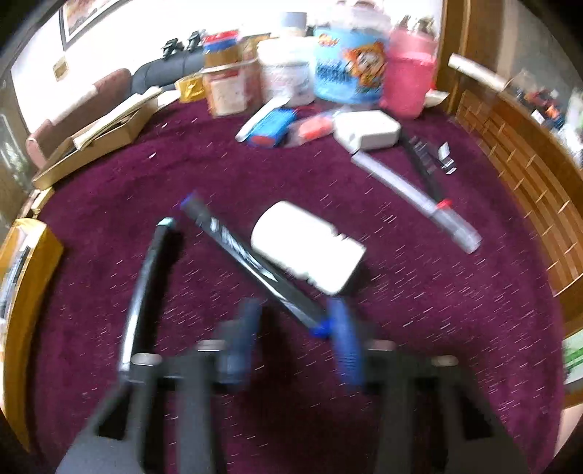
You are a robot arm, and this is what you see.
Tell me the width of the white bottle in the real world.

About 1.5 in.

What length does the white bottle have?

About 2.5 in.

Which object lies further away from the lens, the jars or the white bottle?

The jars.

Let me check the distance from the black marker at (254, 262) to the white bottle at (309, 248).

About 1.4 in.

